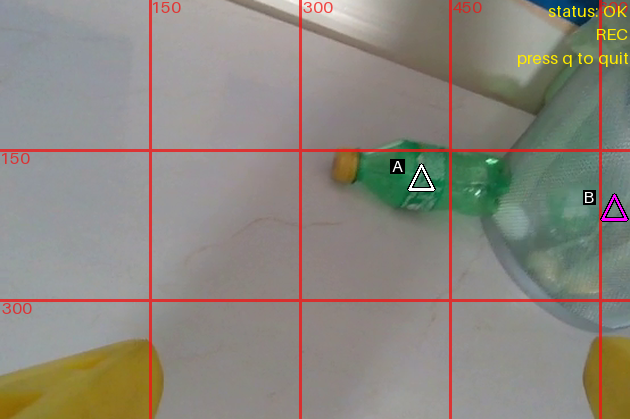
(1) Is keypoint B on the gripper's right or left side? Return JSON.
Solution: {"result": "right"}
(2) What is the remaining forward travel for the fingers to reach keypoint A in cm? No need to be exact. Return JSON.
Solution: {"result_cm": 28}
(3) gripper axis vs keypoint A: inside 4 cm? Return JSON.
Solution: {"result": false}
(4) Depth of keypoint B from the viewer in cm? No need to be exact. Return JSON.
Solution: {"result_cm": 34}
